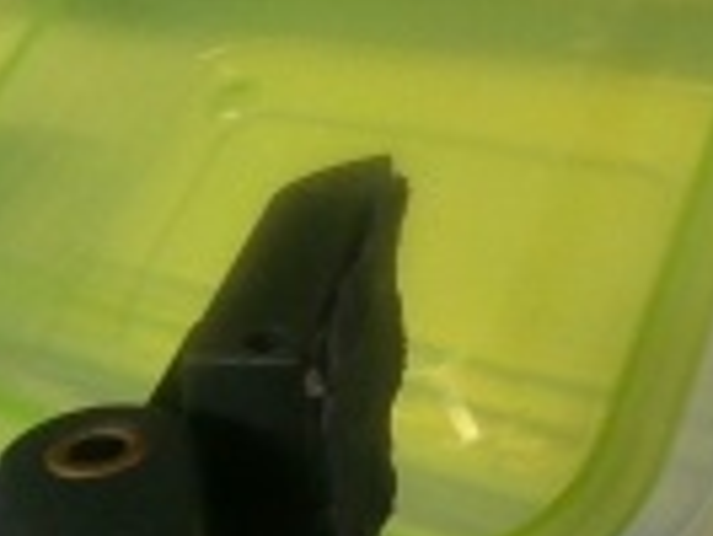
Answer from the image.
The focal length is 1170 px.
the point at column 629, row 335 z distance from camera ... 17.1 centimeters
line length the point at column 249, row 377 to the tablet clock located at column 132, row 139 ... No tablet clock visible
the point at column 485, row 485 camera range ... 17.2 centimeters
